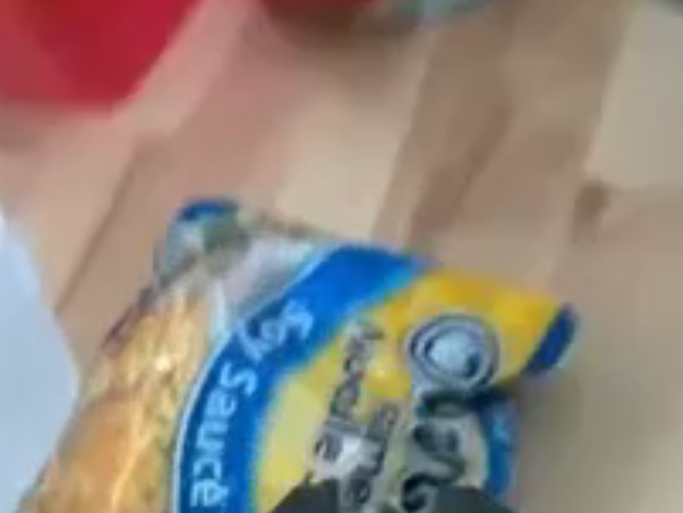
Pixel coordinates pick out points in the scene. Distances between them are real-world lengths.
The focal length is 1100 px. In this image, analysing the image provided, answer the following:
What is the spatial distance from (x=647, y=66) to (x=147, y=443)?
188mm

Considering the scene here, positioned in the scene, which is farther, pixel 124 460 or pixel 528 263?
pixel 528 263

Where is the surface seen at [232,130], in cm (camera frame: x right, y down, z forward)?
(-3.6, -4.0, 36.0)

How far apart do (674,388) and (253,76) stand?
0.586ft

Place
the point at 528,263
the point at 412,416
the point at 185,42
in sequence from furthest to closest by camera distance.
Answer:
the point at 185,42 > the point at 528,263 > the point at 412,416

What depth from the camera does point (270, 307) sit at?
0.259 meters

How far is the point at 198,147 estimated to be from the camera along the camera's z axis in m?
0.359

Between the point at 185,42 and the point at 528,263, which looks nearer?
the point at 528,263

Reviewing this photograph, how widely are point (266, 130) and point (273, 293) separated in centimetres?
10.7

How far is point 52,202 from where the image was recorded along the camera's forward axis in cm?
36.0

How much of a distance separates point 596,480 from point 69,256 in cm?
17.7

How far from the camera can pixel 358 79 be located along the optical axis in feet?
1.182

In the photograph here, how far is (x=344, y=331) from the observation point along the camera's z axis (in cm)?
25.1

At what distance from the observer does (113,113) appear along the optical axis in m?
0.380

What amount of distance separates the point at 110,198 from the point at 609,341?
16.5cm

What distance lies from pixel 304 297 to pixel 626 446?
0.084m

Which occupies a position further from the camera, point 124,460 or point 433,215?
point 433,215

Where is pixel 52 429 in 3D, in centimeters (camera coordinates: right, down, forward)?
(-8.2, 4.9, 30.4)

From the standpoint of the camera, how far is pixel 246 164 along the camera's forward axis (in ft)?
1.146

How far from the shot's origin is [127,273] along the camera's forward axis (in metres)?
0.332

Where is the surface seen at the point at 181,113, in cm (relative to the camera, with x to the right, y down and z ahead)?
(-5.4, -4.7, 37.1)

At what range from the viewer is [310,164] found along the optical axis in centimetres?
34.3

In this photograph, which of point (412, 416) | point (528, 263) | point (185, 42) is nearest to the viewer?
point (412, 416)
